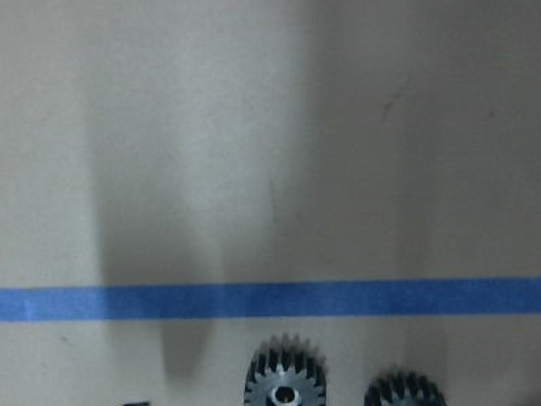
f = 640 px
brown-paper bench (x, y): (198, 77)
